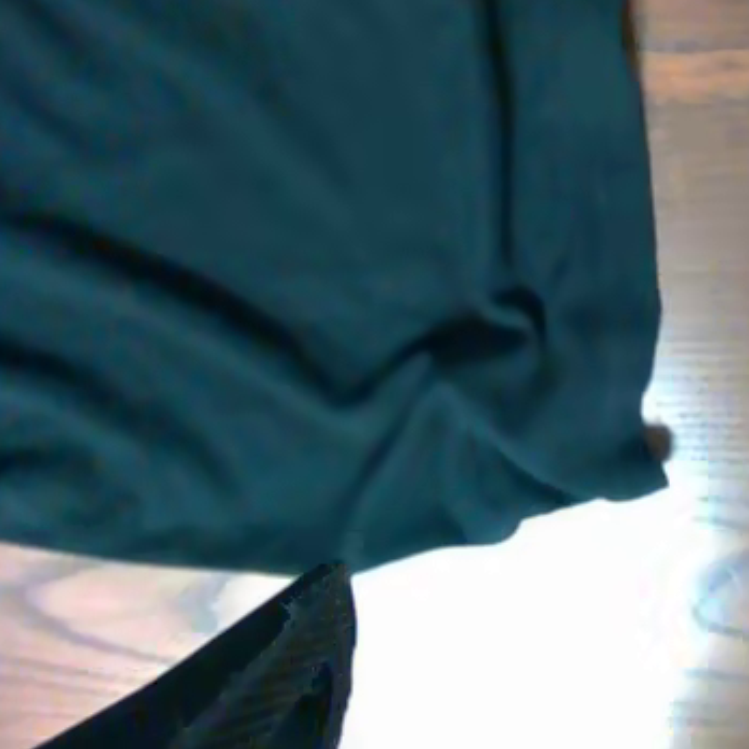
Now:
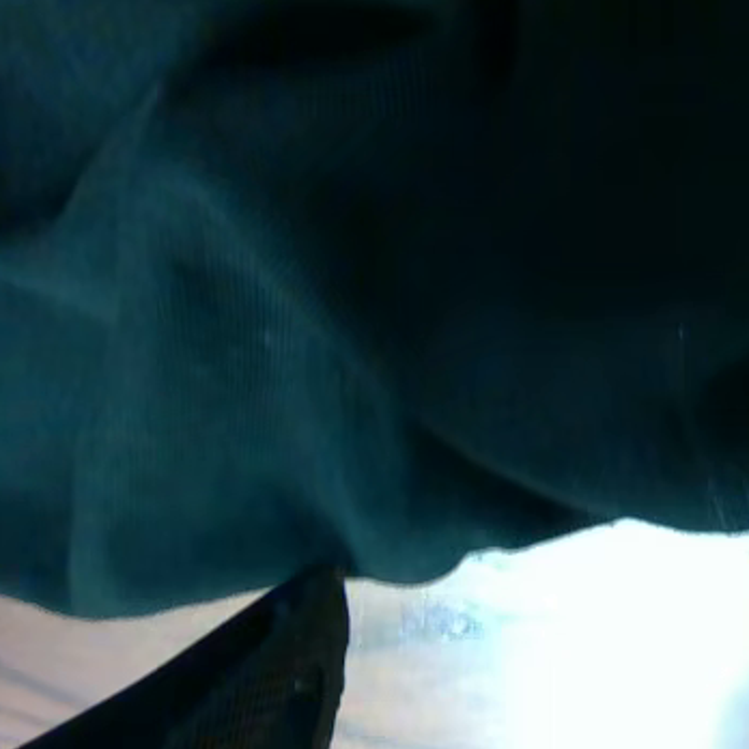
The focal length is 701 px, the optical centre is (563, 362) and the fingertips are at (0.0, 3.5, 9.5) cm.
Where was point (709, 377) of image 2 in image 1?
[617, 446]
